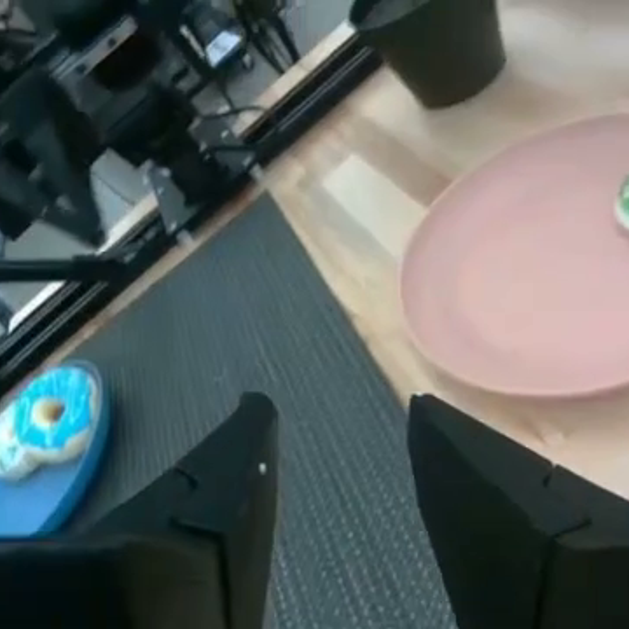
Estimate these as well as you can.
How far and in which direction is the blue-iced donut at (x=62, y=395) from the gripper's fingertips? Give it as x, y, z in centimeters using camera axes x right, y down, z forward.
(-21.2, 4.8, 39.1)
